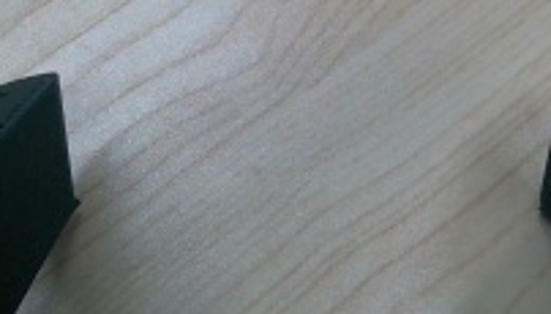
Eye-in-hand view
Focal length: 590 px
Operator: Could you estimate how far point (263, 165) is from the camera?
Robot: Maybe 10.6 centimetres.
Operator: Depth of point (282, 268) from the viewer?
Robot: Point (282, 268) sits about 10.0 centimetres away.
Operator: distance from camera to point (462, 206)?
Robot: Estimated at 10.4 centimetres.
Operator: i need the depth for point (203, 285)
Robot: The camera is 9.9 centimetres from point (203, 285).
